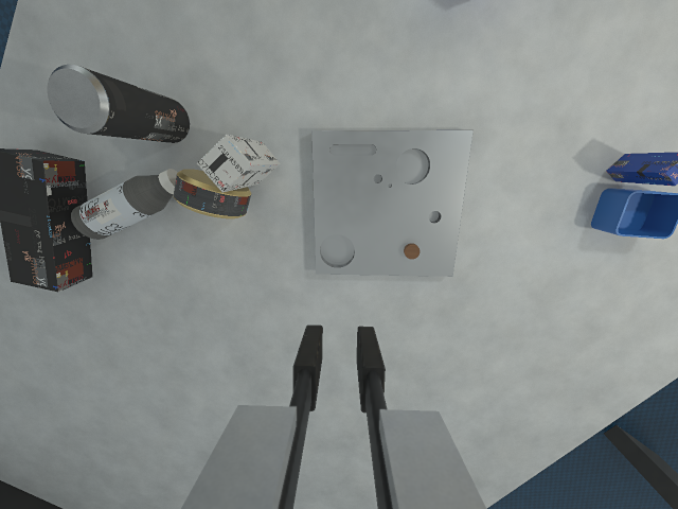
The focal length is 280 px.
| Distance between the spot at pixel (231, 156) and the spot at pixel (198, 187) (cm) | 7 |
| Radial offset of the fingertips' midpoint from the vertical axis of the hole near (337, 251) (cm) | 4 |
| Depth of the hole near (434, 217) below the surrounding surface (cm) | 1 |
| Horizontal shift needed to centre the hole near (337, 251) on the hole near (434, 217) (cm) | 14 |
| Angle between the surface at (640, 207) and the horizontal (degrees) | 0 |
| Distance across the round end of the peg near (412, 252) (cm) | 2 |
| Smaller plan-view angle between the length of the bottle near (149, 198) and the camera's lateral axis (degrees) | 24 |
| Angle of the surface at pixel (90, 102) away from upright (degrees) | 90 |
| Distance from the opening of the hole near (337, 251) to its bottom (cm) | 1 |
